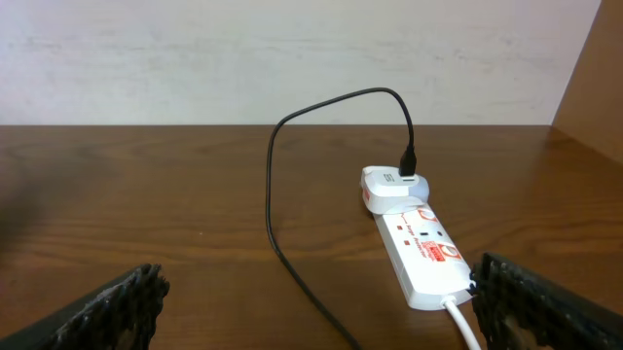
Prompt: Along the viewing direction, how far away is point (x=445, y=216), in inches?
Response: 15.1

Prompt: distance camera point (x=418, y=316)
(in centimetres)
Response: 26.7

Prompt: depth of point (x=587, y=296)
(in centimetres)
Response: 29.2

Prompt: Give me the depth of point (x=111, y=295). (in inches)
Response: 3.0

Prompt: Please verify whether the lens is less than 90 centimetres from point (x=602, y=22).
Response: Yes.

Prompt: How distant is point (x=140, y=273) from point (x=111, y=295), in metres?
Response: 0.013

